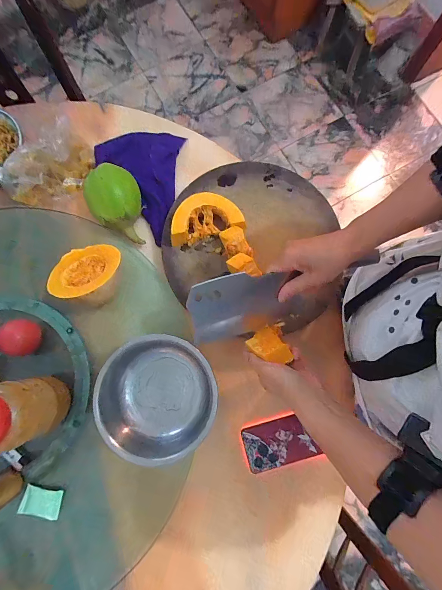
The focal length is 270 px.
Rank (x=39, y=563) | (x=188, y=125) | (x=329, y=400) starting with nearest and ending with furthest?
(x=329, y=400)
(x=39, y=563)
(x=188, y=125)

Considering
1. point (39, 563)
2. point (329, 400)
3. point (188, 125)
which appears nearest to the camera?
point (329, 400)

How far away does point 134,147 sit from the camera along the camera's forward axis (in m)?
0.637

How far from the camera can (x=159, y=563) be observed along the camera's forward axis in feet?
1.528

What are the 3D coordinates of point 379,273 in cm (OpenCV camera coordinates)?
(25.3, -3.5, 43.8)

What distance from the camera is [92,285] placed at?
0.462 meters

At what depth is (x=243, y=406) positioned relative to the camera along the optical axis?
53.6cm

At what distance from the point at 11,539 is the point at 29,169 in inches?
27.20

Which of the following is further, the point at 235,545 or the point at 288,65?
the point at 288,65

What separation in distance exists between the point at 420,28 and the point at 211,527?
2.220 metres

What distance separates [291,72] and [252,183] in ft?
4.886

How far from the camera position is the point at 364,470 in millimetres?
286

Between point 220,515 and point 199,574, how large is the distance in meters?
0.089

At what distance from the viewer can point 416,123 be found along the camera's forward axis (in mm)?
1499

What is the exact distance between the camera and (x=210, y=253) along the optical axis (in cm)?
54.5

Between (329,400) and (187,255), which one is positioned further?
(187,255)

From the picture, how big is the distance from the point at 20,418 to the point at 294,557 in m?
0.497

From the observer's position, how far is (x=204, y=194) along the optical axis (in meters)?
0.514

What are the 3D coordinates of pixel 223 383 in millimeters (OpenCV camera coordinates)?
(5, 174, 541)

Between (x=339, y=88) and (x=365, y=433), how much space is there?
73.22 inches

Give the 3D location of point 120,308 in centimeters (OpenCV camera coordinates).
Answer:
(-20.4, 2.8, 55.6)

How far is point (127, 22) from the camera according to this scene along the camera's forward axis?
5.354ft
